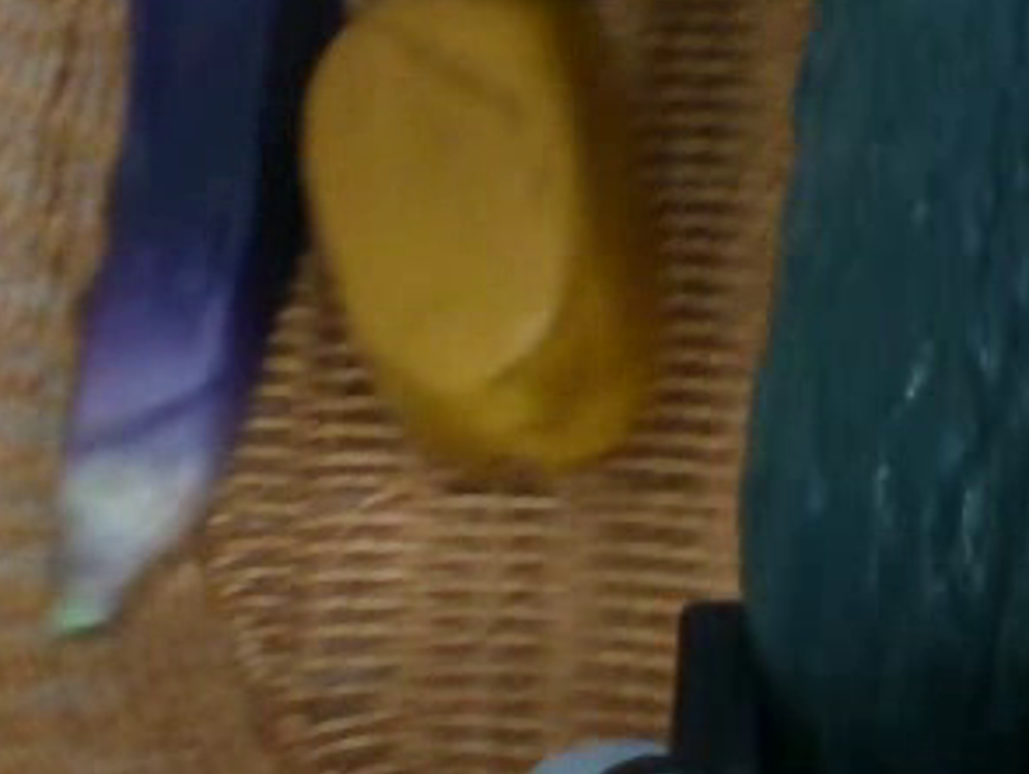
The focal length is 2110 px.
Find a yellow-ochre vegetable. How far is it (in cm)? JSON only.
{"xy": [477, 215], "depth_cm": 33.7}
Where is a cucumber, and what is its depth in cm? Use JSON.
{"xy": [950, 323], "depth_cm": 16.6}
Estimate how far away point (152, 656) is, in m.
0.383
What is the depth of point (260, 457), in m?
0.394
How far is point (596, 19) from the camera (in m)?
0.392
